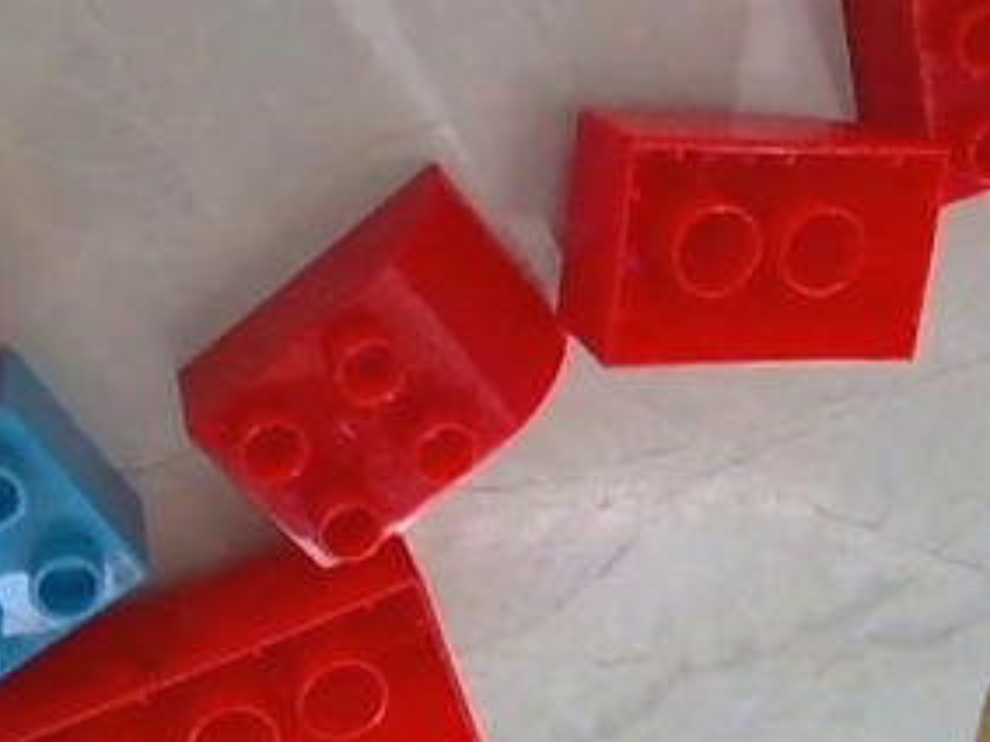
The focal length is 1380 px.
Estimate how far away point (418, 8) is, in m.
0.186
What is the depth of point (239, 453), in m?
0.172
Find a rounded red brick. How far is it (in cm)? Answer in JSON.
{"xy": [369, 365], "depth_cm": 17.7}
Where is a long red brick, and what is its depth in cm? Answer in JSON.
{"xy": [222, 733], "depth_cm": 18.7}
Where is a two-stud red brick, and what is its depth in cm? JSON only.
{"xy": [746, 236], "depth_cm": 18.5}
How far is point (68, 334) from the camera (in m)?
0.187
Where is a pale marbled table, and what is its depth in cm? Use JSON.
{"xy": [823, 575], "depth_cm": 23.2}
